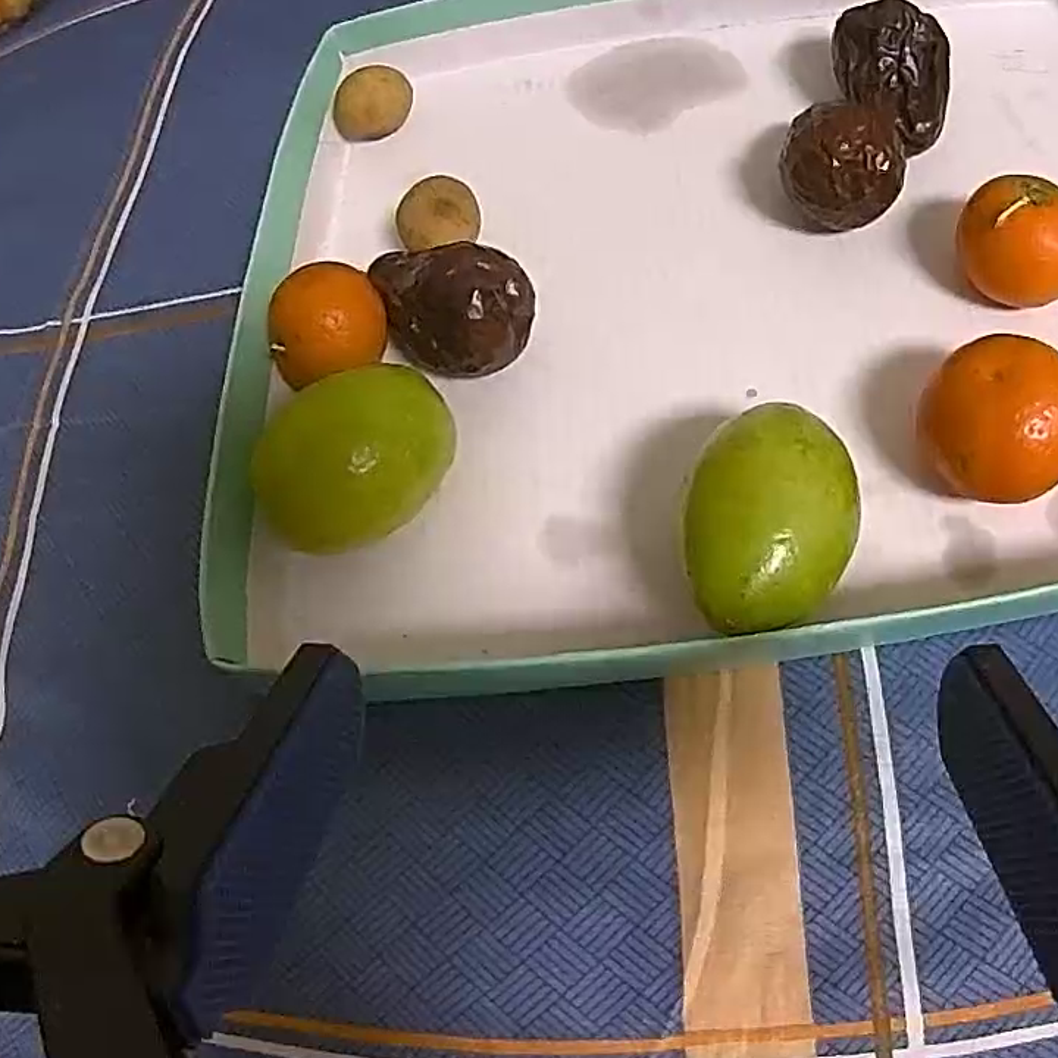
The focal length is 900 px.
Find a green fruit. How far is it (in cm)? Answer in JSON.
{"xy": [775, 494], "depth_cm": 17.0}
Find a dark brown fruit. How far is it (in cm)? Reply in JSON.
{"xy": [456, 301], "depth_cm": 21.3}
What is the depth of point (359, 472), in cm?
19.0
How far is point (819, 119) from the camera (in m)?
0.230
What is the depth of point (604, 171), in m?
0.268
